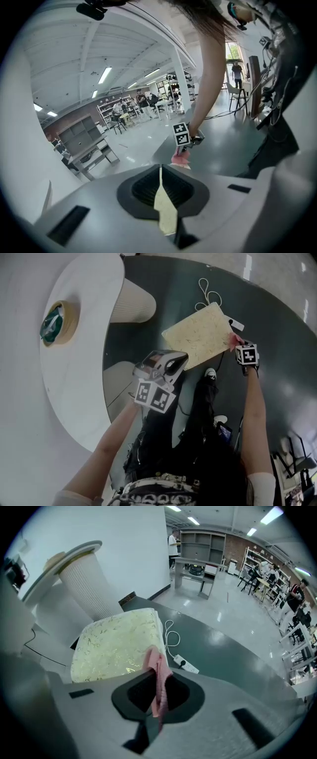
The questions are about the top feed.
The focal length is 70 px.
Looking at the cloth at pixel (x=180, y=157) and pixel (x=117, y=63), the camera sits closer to the cloth at pixel (x=180, y=157).
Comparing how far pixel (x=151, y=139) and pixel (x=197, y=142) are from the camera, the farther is pixel (x=151, y=139).
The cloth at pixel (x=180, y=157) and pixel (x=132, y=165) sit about 1.42 metres from each other.
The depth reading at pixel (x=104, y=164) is 1.67 metres.
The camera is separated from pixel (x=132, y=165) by 1.46 metres.
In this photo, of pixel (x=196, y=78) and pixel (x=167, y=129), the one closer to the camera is pixel (x=167, y=129).
